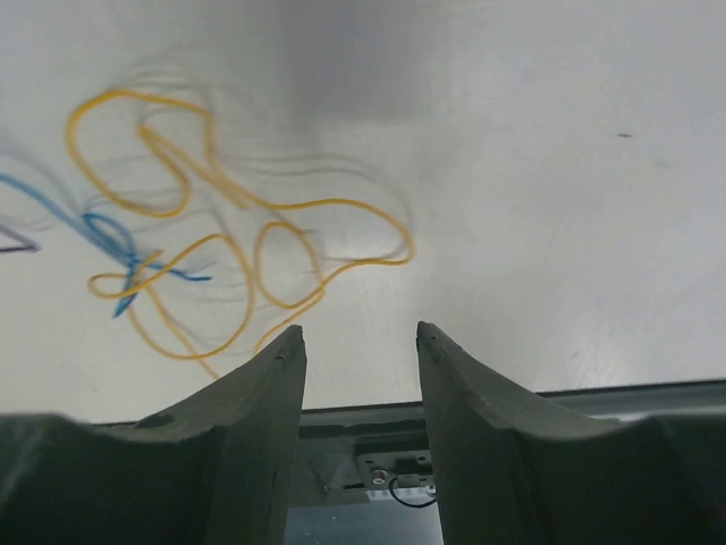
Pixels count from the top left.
For this image, determine the depth of the surface at (191, 439). (Unit: cm)
~5.5 cm.
Could you check which is nearer to the camera, the surface at (211, 513) or the surface at (165, 119)?
The surface at (211, 513).
Give the depth of the surface at (466, 208) relative to the camera. (Unit: cm)
~18.4 cm.
Give me the depth of the surface at (145, 82). (Unit: cm)
~14.6 cm.
please estimate depth for the surface at (243, 137)
(Unit: cm)
~16.0 cm.
Between the surface at (243, 137) and the surface at (211, 513), what's the distance (cm)?
~13.1 cm.
Estimate the distance between the camera and the surface at (363, 445). (Unit: cm)
~33.6 cm.
